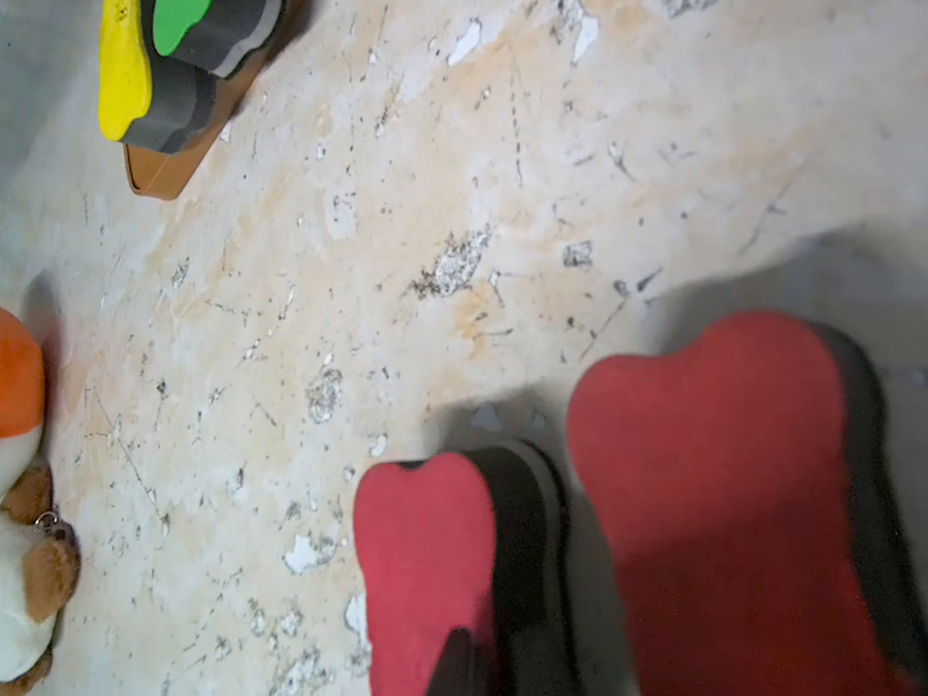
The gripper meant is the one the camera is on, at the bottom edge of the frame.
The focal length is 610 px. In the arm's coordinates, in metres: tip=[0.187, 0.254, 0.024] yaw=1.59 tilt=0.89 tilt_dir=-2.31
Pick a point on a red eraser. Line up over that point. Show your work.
Red eraser: pixel (418, 563)
Going straight down, the gripper lands at: (558, 620)
Error right in the image ≈ -0.012 m
Error up in the image ≈ 0.012 m
Image right, in the arm's axes = (cos(yaw), sin(yaw)) = (cos(1.59), sin(1.59)) = (-0.019, 1.000)
Image up, in the arm's axes = (-sin(yaw), cos(yaw)) = (-1.000, -0.019)
Move = error right × image right + error up × image up = -0.012 × (-0.019, 1.000) + 0.012 × (-1.000, -0.019) = (-0.012, -0.012) m
Target = tip + move = (0.187, 0.254) + (-0.012, -0.012) = (0.175, 0.242) m
Length of the move = √((-0.012)² + (-0.012)²) = 0.017 m
Lined up to begin with (within 0.02 m)? 0.017 < 0.02, so yes
